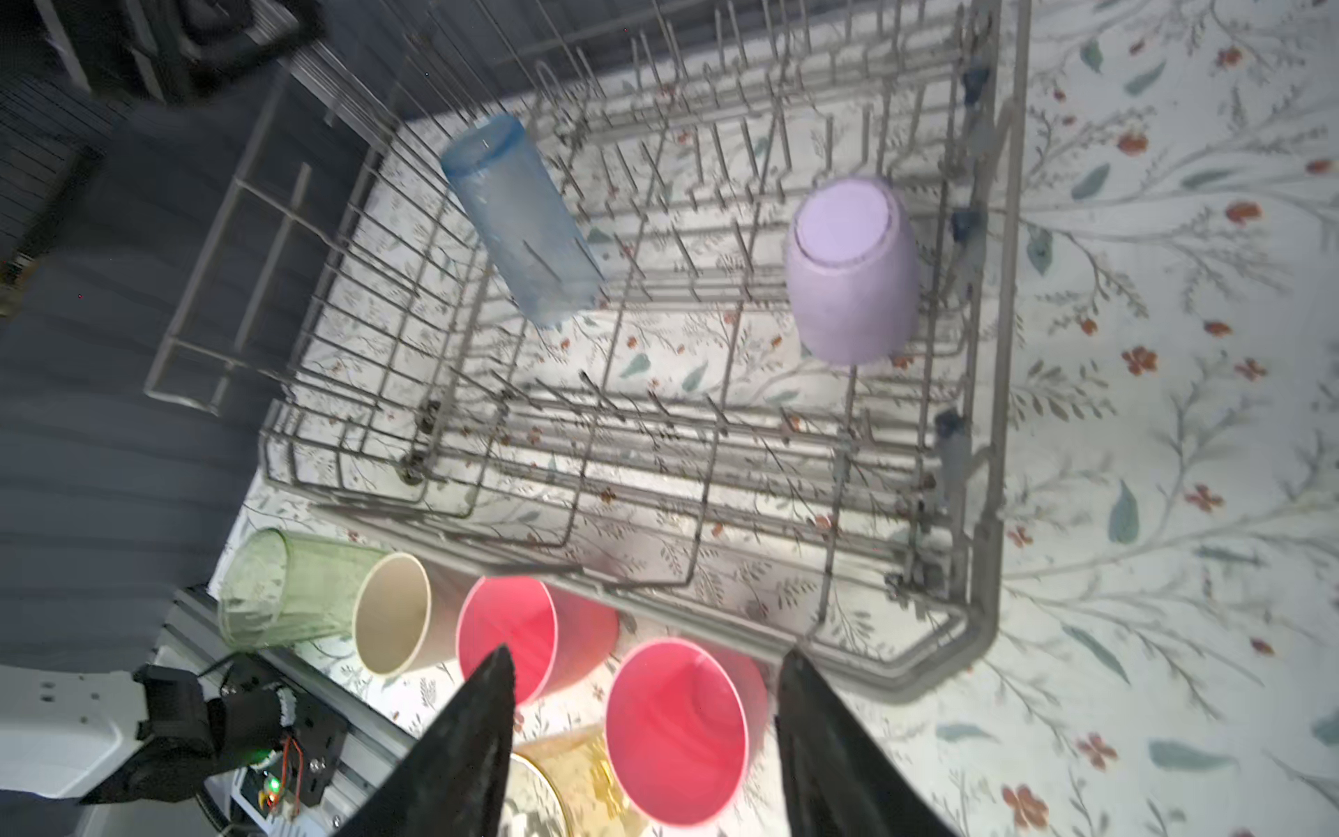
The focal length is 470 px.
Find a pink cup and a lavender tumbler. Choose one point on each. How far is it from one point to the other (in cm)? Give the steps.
Pink cup: pixel (685, 719), depth ≈ 31.9 cm
Lavender tumbler: pixel (853, 266), depth ≈ 22.6 cm
Difference in the image plane ≈ 27.1 cm
Depth difference = 31.9 - 22.6 = 9.3 cm
Distance = sqrt(difference in the image plane^2 + depth difference^2) = sqrt(27.1^2 + 9.3^2) = 28.7 cm
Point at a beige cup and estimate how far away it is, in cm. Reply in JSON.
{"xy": [411, 594], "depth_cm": 38.0}
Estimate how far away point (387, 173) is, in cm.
73.9
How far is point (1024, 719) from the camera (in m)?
0.260
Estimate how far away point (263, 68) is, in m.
0.223
